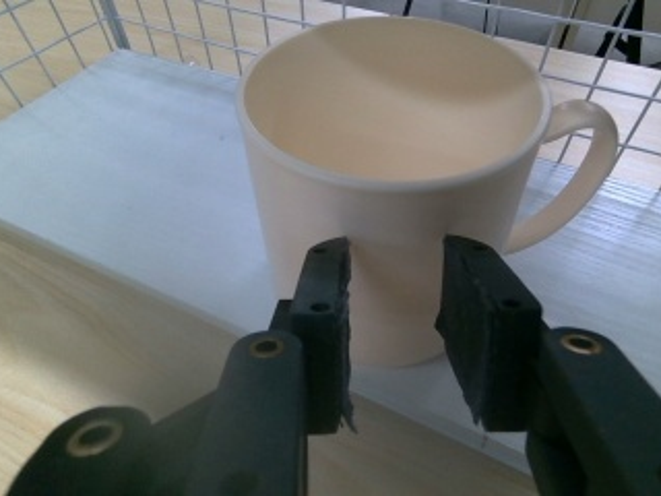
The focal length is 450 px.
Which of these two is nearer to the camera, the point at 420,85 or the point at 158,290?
the point at 420,85

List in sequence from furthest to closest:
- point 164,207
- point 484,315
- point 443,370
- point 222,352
point 164,207 > point 222,352 > point 443,370 > point 484,315

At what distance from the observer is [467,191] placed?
8.9 centimetres

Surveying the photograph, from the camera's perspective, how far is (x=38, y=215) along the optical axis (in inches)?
8.87

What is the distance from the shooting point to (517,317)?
0.07 m

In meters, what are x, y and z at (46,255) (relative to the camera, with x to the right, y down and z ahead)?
(-0.140, 0.004, 0.229)

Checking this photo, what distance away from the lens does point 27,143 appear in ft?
0.86

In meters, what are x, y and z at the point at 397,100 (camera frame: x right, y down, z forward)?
(0.026, -0.058, 0.174)

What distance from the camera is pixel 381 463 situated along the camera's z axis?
15.8cm

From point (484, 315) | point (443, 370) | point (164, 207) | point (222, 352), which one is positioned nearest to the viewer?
point (484, 315)

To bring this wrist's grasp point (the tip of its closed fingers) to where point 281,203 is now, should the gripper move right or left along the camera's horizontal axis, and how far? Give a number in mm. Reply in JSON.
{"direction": "left", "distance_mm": 27}

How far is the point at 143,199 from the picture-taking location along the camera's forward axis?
229 mm

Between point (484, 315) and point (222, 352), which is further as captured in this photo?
point (222, 352)

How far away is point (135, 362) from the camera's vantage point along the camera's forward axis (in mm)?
189

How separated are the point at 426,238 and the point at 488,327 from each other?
29mm

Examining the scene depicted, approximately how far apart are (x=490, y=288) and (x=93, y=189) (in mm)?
221

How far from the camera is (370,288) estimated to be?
0.12 metres

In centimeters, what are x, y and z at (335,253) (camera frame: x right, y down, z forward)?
(0.1, 0.1, 9.2)

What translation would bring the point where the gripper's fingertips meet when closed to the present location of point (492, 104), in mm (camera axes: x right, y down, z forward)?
(40, -56, 39)

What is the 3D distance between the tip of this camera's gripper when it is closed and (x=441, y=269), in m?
0.01

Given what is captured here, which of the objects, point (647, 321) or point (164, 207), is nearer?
point (647, 321)

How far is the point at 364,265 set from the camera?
108 mm

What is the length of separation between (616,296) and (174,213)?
202mm

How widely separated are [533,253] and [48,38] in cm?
41.1

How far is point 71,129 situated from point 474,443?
27.1 cm

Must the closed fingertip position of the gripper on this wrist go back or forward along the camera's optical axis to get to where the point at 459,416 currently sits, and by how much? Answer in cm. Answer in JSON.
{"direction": "forward", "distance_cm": 3.9}

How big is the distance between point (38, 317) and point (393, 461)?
16.6 centimetres
